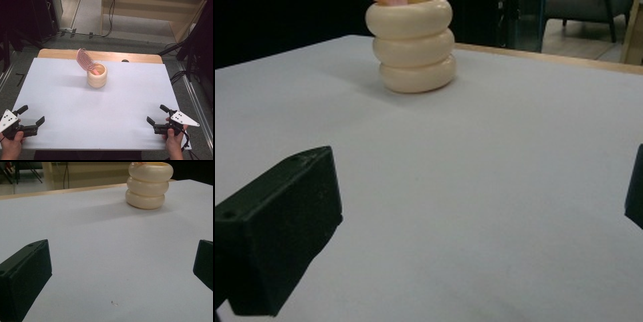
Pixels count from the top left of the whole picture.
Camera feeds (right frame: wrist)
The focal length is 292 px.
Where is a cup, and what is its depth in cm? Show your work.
Location: (409, 46)
Edges: (373, 48), (454, 42)
Span in the image = √((454 − 373)² + (48 − 42)²) = 81 px
True span ≈ 9.8 cm
Distance from the camera = focal length × true span / span in the image = 292 × 9.8 / 81 = 35.3 cm
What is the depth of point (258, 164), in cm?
25.8
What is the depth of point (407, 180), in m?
0.225
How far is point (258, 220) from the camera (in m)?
0.057
